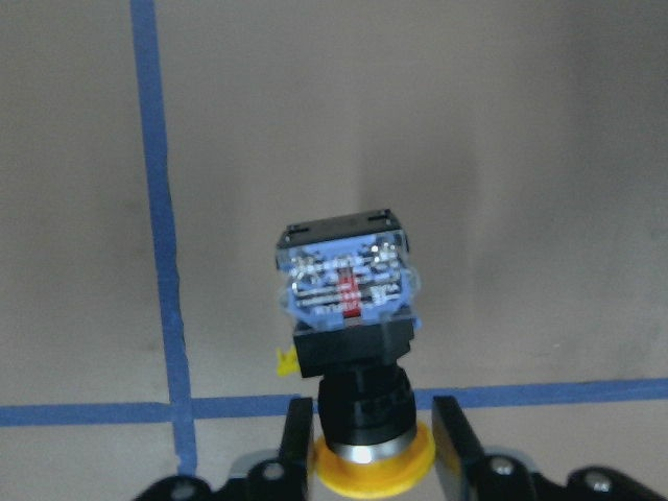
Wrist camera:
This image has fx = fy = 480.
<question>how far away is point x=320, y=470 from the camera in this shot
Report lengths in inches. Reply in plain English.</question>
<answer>Point x=320, y=470 is at a depth of 5.5 inches.</answer>
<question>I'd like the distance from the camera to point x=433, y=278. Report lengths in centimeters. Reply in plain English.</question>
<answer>In camera coordinates, point x=433, y=278 has a depth of 20.7 centimeters.</answer>
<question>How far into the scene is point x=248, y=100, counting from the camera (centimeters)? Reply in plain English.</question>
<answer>The camera sees point x=248, y=100 at a depth of 19.9 centimeters.</answer>
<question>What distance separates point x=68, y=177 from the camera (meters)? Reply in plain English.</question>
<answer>From the viewpoint of this photo, point x=68, y=177 is 0.204 meters away.</answer>
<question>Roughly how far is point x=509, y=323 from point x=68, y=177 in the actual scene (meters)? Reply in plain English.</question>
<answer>The Euclidean distance from point x=509, y=323 to point x=68, y=177 measures 0.198 meters.</answer>
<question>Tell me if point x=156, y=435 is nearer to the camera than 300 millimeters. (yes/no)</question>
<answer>Yes</answer>
